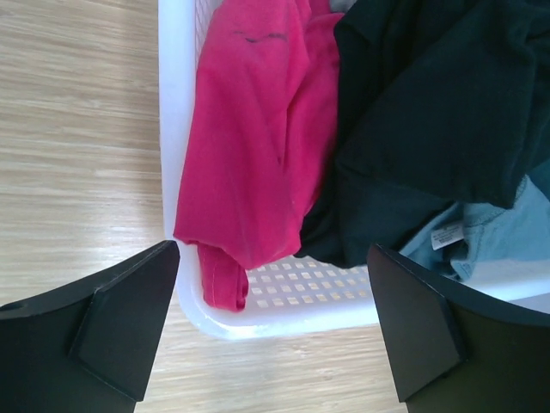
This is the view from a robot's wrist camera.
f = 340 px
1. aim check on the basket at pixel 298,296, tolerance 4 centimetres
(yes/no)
no
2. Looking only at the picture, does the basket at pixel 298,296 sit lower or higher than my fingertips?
lower
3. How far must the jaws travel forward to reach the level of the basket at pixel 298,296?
~1.7 centimetres
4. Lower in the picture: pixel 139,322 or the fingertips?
pixel 139,322
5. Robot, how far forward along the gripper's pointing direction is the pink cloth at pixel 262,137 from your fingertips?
~6.3 centimetres
